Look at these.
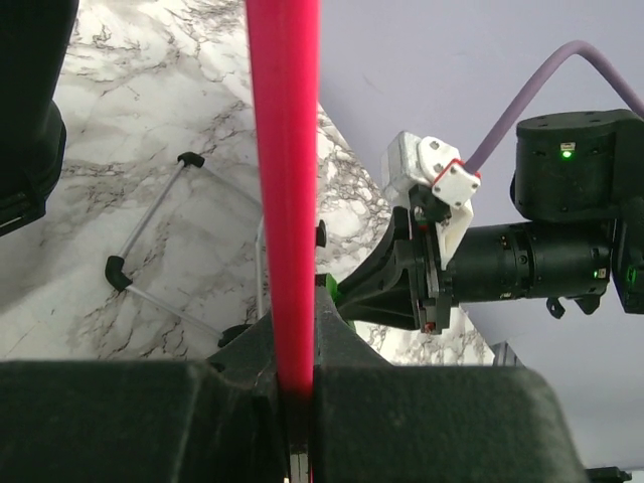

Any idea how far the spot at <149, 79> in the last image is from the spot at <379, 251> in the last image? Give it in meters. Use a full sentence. The distance separating the spot at <149, 79> in the last image and the spot at <379, 251> in the last image is roughly 0.282 m.
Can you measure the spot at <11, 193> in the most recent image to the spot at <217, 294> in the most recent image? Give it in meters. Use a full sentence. The real-world distance between the spot at <11, 193> in the most recent image and the spot at <217, 294> in the most recent image is approximately 0.194 m.
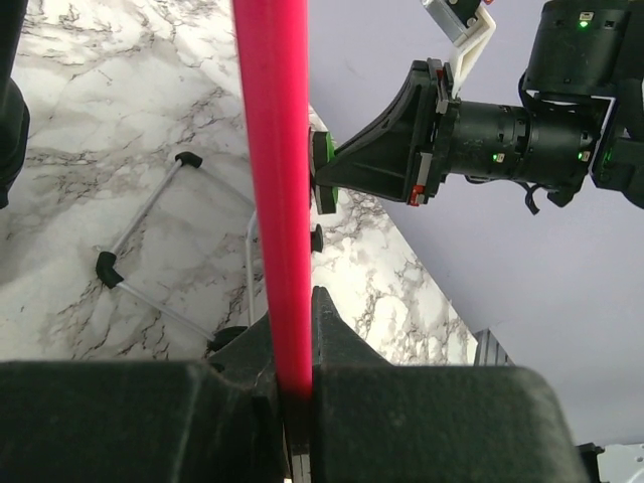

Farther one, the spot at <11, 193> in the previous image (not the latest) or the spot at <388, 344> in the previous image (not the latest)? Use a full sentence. Comparing the spot at <11, 193> in the previous image (not the latest) with the spot at <388, 344> in the previous image (not the latest), the object at greater depth is the spot at <388, 344> in the previous image (not the latest).
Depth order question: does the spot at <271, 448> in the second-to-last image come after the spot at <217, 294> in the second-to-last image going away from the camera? no
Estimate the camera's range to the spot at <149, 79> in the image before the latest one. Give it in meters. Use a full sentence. The spot at <149, 79> in the image before the latest one lies at roughly 0.383 m from the camera.
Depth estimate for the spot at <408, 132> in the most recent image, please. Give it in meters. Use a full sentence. The spot at <408, 132> in the most recent image has a depth from the camera of 0.299 m.
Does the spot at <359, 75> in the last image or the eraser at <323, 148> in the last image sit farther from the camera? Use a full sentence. Between the spot at <359, 75> in the last image and the eraser at <323, 148> in the last image, the one lying at greater depth is the spot at <359, 75> in the last image.
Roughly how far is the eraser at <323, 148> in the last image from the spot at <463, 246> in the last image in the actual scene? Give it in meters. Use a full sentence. The straight-line distance between the eraser at <323, 148> in the last image and the spot at <463, 246> in the last image is 0.393 m.
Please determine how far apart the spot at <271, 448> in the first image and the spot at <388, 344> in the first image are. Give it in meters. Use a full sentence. The spot at <271, 448> in the first image and the spot at <388, 344> in the first image sit about 0.413 m from each other.
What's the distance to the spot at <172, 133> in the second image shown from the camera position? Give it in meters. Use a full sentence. The spot at <172, 133> in the second image shown sits 0.371 m from the camera.
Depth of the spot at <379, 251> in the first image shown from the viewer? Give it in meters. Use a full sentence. By my estimate, the spot at <379, 251> in the first image shown is 0.309 m from the camera.
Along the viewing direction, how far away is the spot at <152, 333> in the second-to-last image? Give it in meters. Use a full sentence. The image puts the spot at <152, 333> in the second-to-last image at a depth of 0.276 m.
